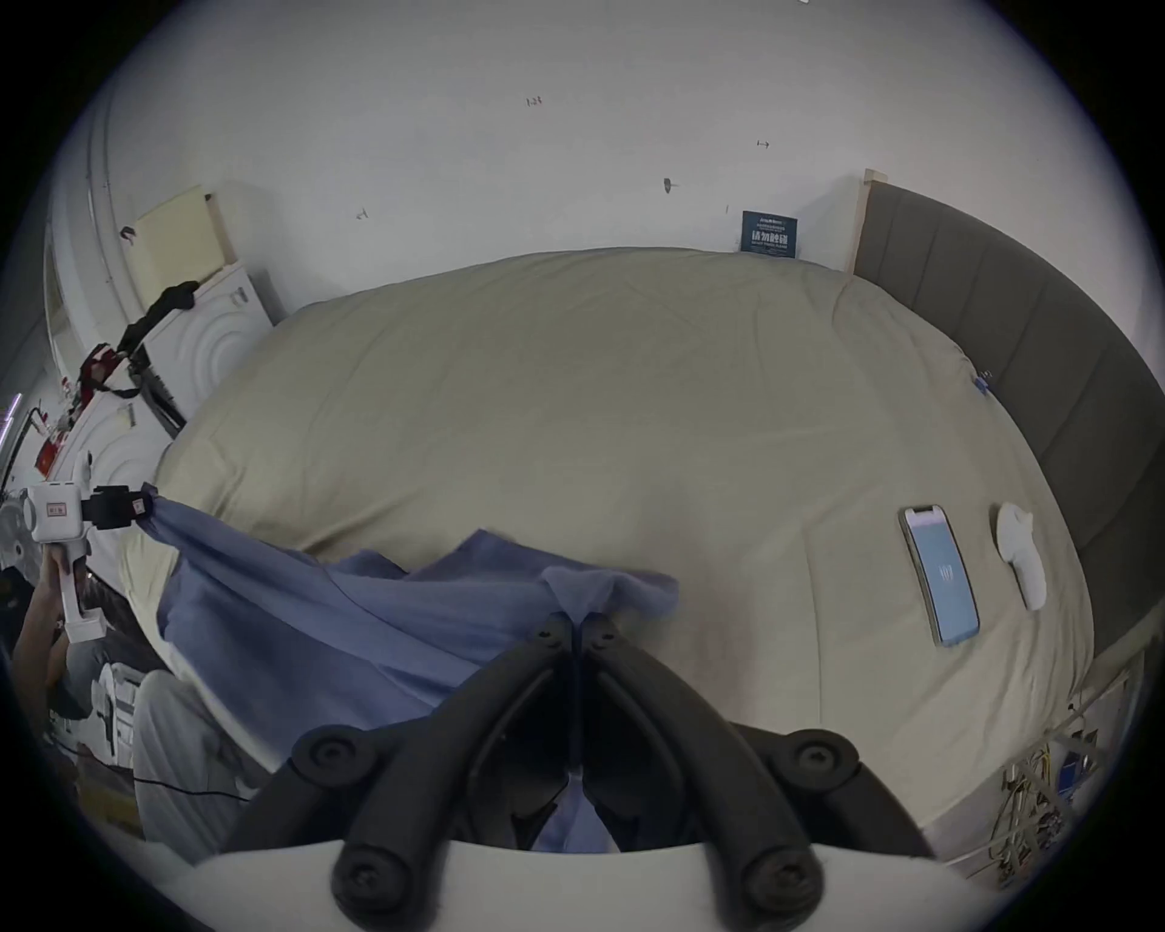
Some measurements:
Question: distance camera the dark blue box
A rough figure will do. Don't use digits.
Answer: seven hundred sixty-six millimetres

